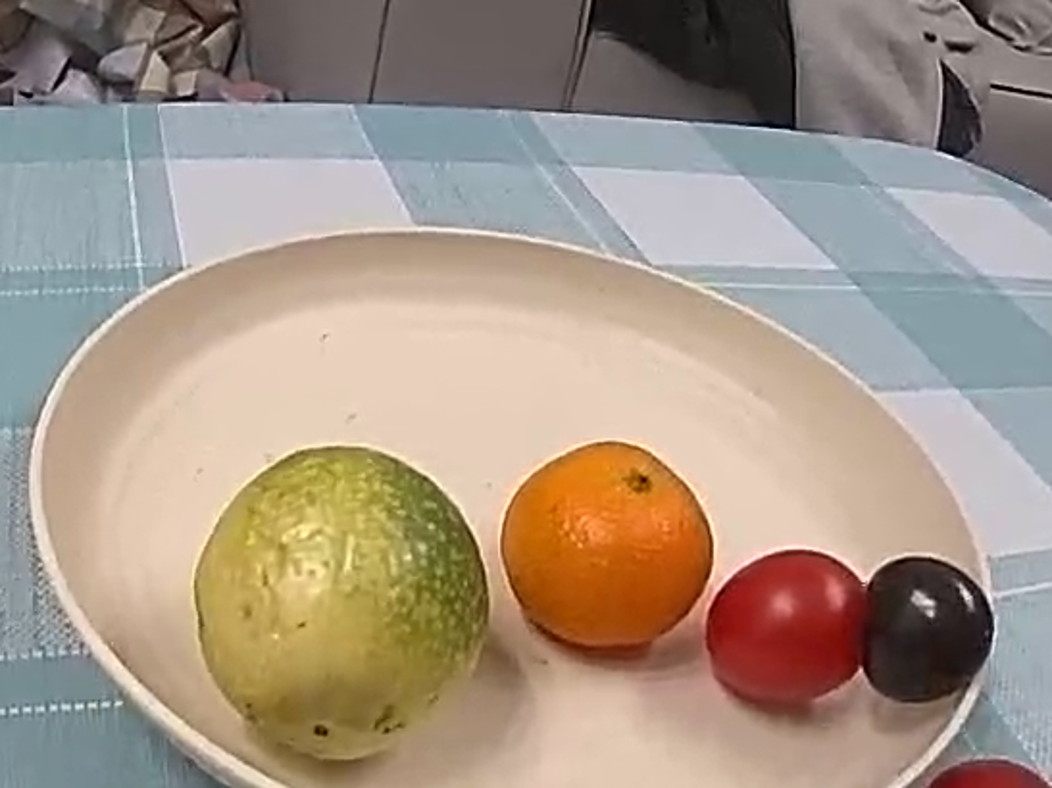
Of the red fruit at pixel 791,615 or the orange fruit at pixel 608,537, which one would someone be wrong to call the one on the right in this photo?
the orange fruit
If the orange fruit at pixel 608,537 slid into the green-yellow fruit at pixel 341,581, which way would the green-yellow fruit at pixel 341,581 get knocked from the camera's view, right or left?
left
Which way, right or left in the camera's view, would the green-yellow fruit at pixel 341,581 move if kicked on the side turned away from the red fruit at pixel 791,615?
right
